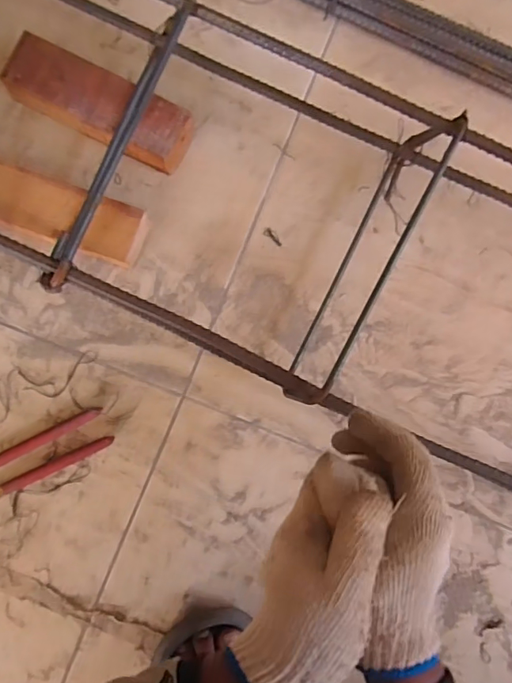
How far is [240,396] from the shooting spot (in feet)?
1.74

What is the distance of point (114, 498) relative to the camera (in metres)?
0.51

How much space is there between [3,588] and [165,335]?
12.29 inches

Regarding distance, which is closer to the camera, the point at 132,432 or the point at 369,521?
the point at 369,521

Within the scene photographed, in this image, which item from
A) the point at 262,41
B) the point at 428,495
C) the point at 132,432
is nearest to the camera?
the point at 428,495

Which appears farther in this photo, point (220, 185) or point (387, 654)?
point (220, 185)

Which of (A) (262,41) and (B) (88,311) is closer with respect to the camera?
(A) (262,41)

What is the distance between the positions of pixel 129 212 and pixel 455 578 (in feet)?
1.73

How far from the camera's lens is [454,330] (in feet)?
1.83

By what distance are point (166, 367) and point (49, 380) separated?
0.13 meters

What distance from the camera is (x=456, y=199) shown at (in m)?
0.57

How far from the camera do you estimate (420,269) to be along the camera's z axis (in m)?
0.56

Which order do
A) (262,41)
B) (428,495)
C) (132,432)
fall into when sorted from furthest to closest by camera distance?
(132,432) > (262,41) > (428,495)

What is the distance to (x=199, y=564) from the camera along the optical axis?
1.658 feet

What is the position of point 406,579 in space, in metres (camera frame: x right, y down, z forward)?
(0.092, 0.147, 0.297)

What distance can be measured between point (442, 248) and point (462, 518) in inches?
11.89

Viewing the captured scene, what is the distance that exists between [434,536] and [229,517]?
25.9 cm

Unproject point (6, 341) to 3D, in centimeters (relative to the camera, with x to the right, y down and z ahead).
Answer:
(-27.2, 0.1, 52.4)

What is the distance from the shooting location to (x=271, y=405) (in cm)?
53.1

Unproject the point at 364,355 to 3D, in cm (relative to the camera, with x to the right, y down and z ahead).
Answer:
(12.0, 1.7, 54.5)

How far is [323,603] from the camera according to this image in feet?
0.90

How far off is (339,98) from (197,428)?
0.41 m

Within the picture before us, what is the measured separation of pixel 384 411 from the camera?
54.2 centimetres
